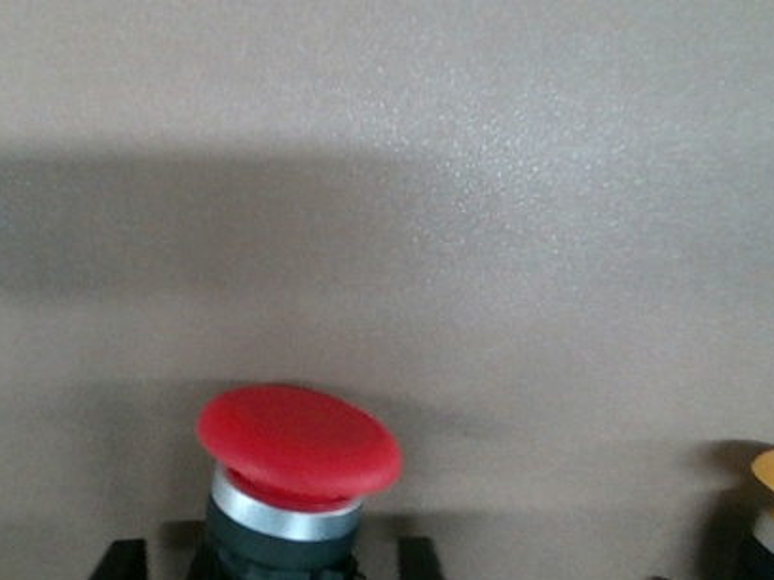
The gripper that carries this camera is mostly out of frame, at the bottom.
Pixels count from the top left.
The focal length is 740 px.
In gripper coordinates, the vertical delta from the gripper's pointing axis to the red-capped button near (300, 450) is 0.039 metres up.
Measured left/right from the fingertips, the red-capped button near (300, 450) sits 0.007 metres to the right.
